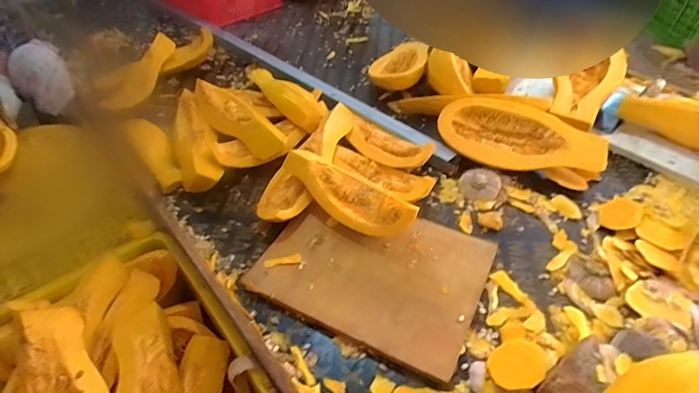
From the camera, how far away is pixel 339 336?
66.5 centimetres

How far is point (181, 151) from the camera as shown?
96.2 cm

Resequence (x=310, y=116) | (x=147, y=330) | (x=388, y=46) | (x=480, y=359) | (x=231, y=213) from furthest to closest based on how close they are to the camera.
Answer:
(x=388, y=46), (x=310, y=116), (x=231, y=213), (x=147, y=330), (x=480, y=359)

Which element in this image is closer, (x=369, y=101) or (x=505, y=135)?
(x=505, y=135)

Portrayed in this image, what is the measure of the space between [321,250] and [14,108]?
87.5cm

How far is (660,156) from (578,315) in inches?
19.24

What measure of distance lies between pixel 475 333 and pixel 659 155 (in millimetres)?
631

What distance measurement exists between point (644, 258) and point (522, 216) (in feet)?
0.69

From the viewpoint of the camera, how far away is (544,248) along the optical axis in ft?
2.56

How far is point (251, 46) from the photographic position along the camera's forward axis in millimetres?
1461

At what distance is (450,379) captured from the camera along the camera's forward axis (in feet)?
2.01

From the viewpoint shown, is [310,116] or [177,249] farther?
[310,116]

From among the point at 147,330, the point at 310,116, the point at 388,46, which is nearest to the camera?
the point at 147,330

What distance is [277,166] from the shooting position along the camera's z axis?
92.8cm

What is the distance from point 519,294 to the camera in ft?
2.31

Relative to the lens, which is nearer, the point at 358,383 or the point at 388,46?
the point at 358,383

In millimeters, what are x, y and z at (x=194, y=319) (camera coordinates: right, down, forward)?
(-295, 236, 801)

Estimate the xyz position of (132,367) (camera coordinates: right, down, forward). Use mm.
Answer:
(-351, 276, 678)

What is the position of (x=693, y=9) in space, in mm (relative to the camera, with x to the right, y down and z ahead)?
(1490, -811, 1819)

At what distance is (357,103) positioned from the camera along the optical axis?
109.8cm

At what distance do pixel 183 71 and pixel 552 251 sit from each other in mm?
1138

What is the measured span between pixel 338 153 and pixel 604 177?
581 millimetres

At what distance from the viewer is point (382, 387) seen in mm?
613
